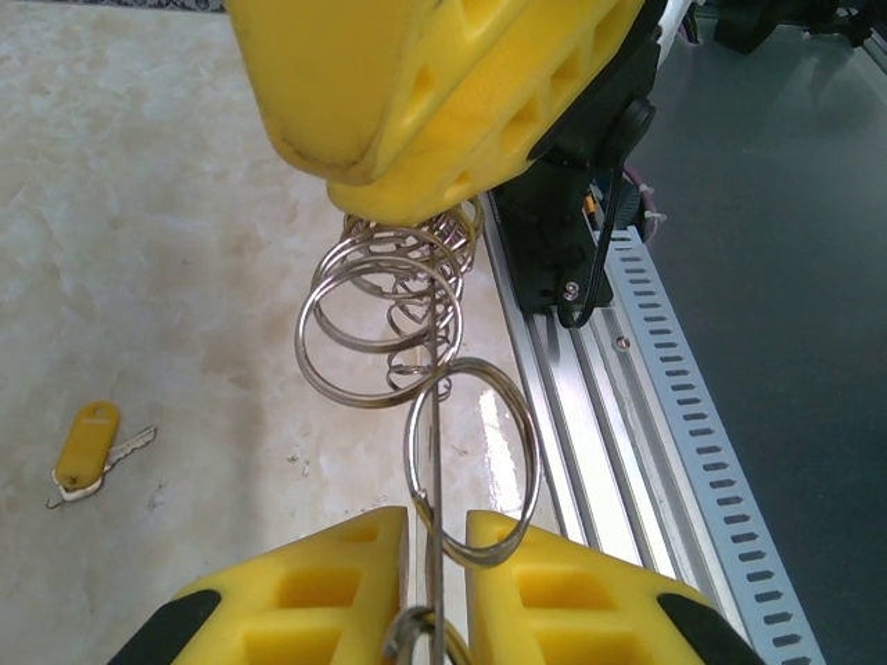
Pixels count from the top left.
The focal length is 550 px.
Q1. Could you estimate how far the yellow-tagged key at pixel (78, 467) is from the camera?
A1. Looking through the camera, the yellow-tagged key at pixel (78, 467) is about 27.9cm away.

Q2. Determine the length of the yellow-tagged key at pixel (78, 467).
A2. The true length of the yellow-tagged key at pixel (78, 467), not its pixel size, is 5.0cm.

